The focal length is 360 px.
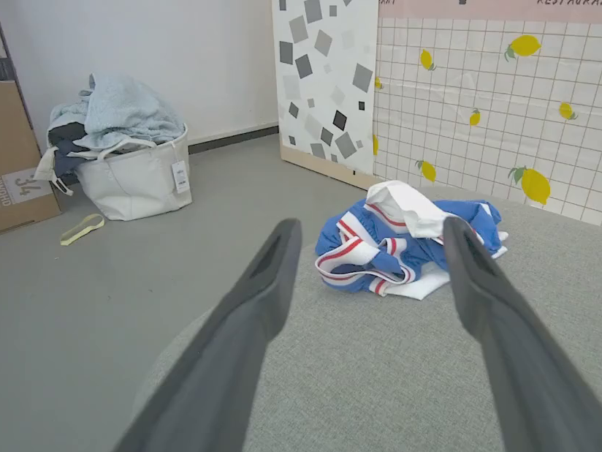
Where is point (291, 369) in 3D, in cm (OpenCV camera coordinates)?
(-0.7, 11.4, 29.5)

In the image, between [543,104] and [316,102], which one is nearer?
[543,104]

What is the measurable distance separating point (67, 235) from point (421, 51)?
1285 millimetres

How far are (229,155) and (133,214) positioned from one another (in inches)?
28.42

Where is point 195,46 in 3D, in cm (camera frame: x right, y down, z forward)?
(-49.0, -83.8, 168.3)

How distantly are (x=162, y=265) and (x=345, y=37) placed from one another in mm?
946

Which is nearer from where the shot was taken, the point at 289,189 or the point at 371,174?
the point at 371,174

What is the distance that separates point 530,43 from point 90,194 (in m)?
1.41

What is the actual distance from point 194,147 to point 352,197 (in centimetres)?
95.4

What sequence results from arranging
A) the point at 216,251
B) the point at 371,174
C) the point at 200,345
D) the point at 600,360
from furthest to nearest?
1. the point at 371,174
2. the point at 216,251
3. the point at 600,360
4. the point at 200,345

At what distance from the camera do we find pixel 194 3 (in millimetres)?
1602

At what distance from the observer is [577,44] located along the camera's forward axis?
27.90 inches

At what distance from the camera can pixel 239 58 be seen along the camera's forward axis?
1839mm

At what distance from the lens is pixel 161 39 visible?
5.196 feet

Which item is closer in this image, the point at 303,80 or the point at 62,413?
the point at 62,413

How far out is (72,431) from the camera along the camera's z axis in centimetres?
68.2

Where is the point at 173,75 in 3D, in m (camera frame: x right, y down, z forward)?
(-0.580, -0.691, 1.680)

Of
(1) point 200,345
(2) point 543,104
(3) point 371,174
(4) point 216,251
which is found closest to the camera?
(1) point 200,345

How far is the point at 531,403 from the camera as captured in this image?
54 millimetres

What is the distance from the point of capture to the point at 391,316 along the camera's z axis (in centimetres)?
31.9

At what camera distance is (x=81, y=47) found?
1425mm

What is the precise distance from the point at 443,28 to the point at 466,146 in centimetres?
34.9

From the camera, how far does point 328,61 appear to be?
50.85 inches
